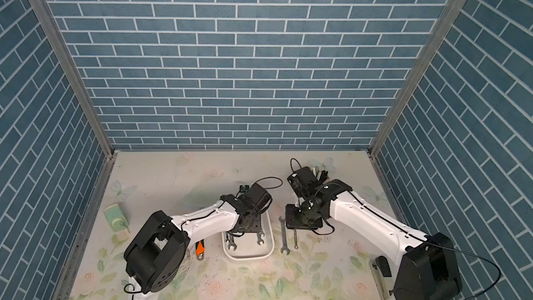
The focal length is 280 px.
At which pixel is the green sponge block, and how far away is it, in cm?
(116, 218), 93.5 cm
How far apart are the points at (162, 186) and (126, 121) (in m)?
0.314
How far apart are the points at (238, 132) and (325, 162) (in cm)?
39.9
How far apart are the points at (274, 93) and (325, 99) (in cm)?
20.4
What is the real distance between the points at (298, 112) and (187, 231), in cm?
77.2
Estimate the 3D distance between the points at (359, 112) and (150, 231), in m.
0.966
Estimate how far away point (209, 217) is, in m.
0.596
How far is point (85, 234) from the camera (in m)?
1.002
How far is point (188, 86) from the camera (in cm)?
102.5
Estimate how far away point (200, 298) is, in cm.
84.1
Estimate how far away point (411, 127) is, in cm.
102.9
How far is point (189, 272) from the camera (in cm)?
89.1
